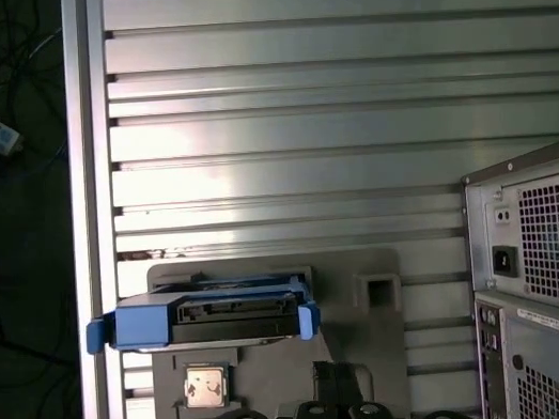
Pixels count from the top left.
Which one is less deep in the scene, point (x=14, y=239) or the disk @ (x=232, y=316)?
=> The disk @ (x=232, y=316).
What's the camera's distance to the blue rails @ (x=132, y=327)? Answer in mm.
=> About 213 mm.
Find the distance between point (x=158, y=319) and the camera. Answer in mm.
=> About 214 mm.
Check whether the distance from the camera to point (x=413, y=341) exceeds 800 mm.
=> No.
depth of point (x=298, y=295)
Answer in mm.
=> About 233 mm.
